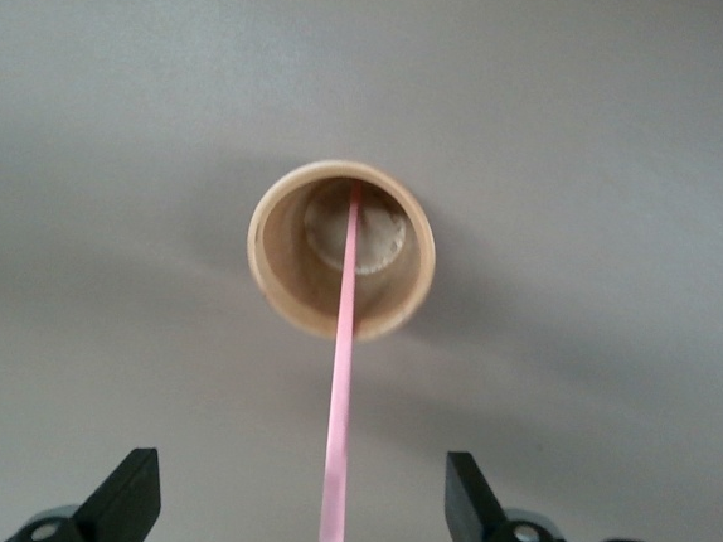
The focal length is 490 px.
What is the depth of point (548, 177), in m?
0.311
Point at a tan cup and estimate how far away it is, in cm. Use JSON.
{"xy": [295, 242], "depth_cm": 28.2}
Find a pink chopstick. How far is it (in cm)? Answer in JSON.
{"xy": [334, 484], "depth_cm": 17.1}
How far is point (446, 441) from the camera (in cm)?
36.0
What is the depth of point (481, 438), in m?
0.357
